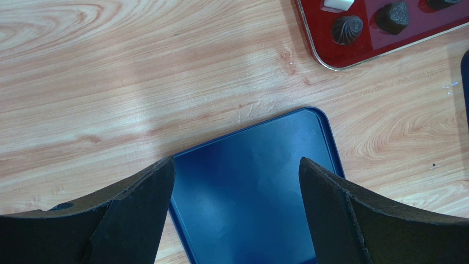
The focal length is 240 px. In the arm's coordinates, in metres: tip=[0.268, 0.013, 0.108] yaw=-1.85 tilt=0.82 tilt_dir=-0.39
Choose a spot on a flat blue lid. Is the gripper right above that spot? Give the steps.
Flat blue lid: at (253, 187)
Going straight down, the gripper lands at: (225, 146)
Gap right in the image ~ 0.031 m
Gap up in the image ~ -0.045 m
Image right, in the arm's axes = (cos(yaw), sin(yaw)) = (cos(-1.85), sin(-1.85)) = (-0.276, -0.961)
Image up, in the arm's axes = (-sin(yaw), cos(yaw)) = (0.961, -0.276)
Move = gap right * image right + gap up * image up = 0.031 * (-0.276, -0.961) + (-0.045) * (0.961, -0.276) = (-0.052, -0.017) m
New position = tip + move = (0.268, 0.013) + (-0.052, -0.017) = (0.216, -0.004) m
Length of the move = sqrt((-0.052)**2 + (-0.017)**2) = 0.055 m
Lined up (within 0.02 m)? 0.055 >= 0.02, so no
